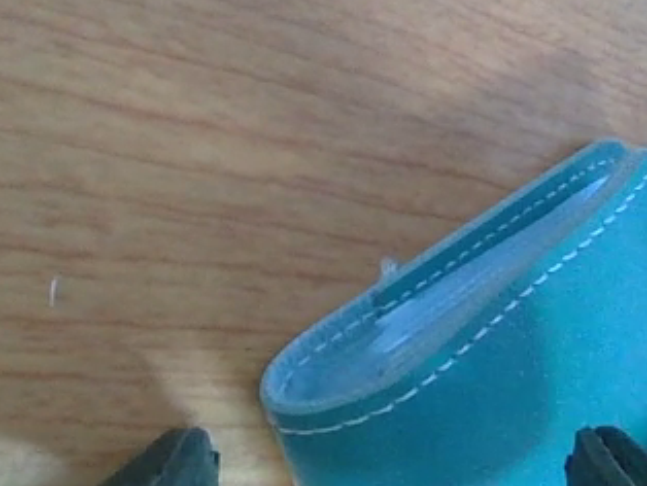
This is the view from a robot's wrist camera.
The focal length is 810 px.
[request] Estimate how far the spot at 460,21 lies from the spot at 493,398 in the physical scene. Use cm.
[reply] 5.4 centimeters
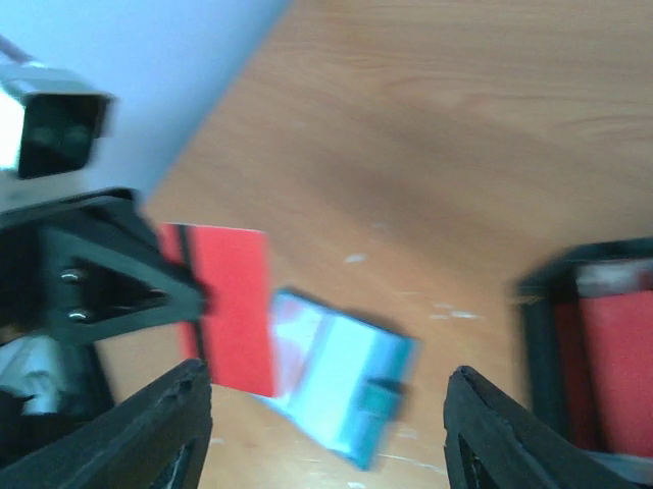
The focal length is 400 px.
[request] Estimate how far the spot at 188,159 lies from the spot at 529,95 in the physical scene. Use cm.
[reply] 50.2 centimeters
